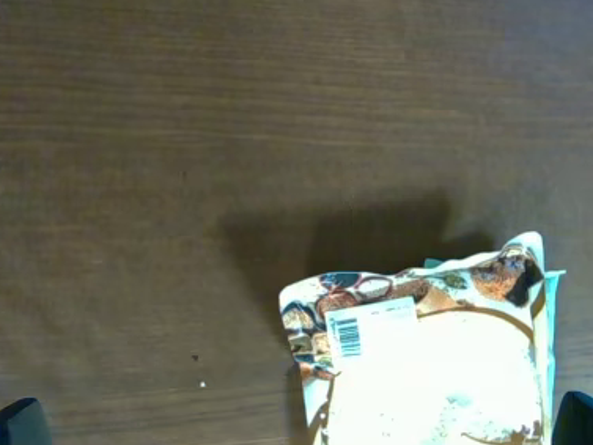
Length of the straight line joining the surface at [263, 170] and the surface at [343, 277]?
8 cm
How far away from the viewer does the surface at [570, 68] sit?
33 cm
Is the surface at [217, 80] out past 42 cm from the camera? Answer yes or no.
no
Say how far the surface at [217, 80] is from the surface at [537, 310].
22 cm
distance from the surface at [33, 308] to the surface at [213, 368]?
11 cm
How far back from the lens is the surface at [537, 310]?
28 cm
